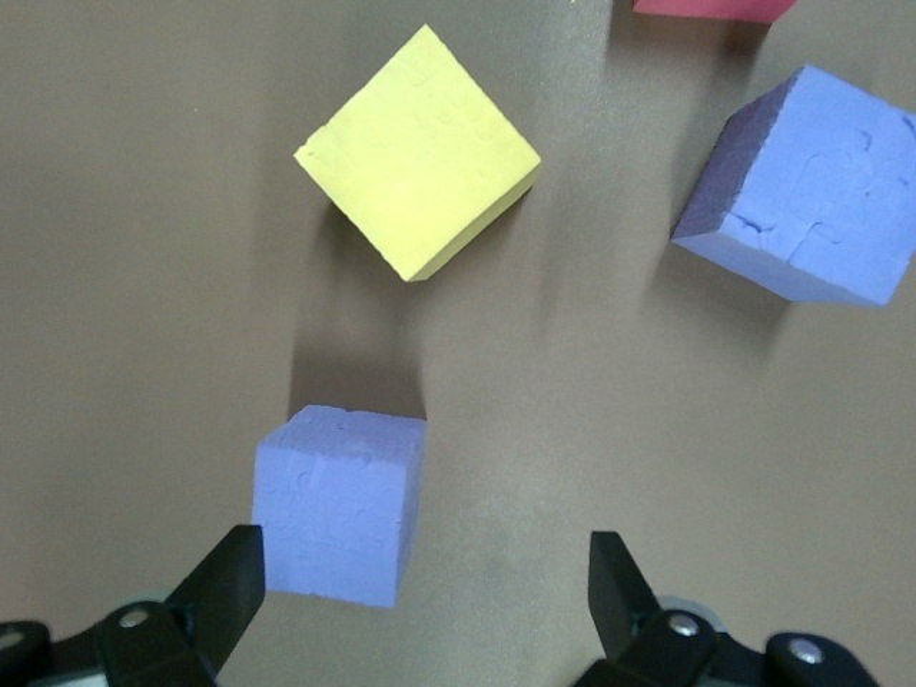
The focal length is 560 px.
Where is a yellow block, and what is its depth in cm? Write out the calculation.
Pixel: (418, 150)
Opposite edges: (350, 220), (488, 97)
Apparent span = √((488 − 350)² + (220 − 97)²) = 185 px
True span ≈ 6.2 cm
Depth = focal length × true span / apparent span = 560 × 6.2 / 185 = 18.8 cm
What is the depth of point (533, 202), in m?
0.247
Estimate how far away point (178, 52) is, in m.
0.247
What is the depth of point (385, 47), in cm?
24.1
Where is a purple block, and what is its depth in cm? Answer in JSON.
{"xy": [339, 503], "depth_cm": 20.9}
